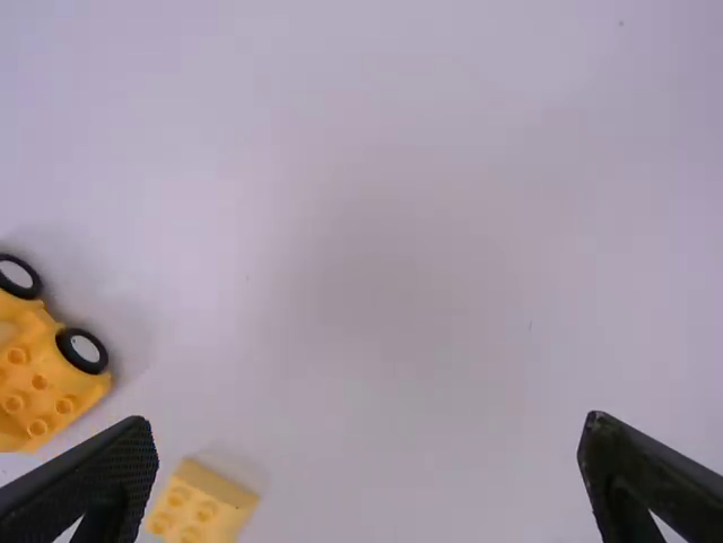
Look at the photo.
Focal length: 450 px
Q1. With a horizontal ruler's zero at the left edge of the photo, which has the larger reading, the car at x=53, y=362 or the lighter yellow block at x=201, y=508?
A1. The lighter yellow block.

Q2. Trimming one side off the image so that the lighter yellow block at x=201, y=508 stays in, which side goes, the left or right?
A2. Right.

